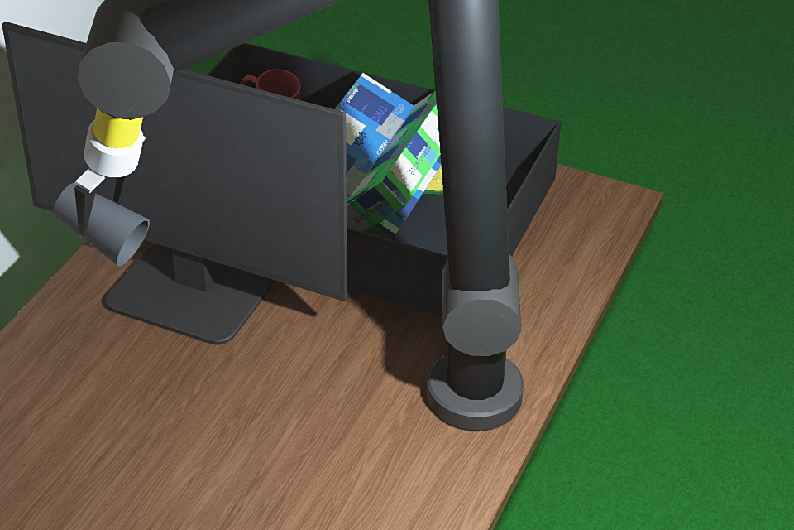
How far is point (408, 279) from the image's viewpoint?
2.336 m

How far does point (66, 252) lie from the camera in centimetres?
280.1

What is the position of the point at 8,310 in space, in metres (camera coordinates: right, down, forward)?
(-0.677, 0.080, 2.675)

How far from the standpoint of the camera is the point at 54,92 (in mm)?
2226

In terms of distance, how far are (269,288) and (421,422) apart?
1.185 ft

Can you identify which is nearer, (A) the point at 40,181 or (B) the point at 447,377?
(B) the point at 447,377

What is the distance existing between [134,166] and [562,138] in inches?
85.96

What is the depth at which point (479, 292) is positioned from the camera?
2.034 meters

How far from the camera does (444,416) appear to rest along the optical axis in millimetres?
2176

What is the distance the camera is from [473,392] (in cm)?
216.3

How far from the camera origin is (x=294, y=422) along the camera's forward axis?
7.155 feet

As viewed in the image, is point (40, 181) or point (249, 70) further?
point (249, 70)

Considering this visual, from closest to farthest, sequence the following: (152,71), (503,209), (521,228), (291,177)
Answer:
(152,71)
(503,209)
(291,177)
(521,228)

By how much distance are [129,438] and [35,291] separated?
2.209 ft

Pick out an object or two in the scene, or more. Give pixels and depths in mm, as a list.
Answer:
- monitor [198, 187]: 2224 mm

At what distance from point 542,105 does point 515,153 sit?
4.862 ft

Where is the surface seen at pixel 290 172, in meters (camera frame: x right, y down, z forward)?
(-0.148, -0.128, 2.130)

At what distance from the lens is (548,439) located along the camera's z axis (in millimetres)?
3161
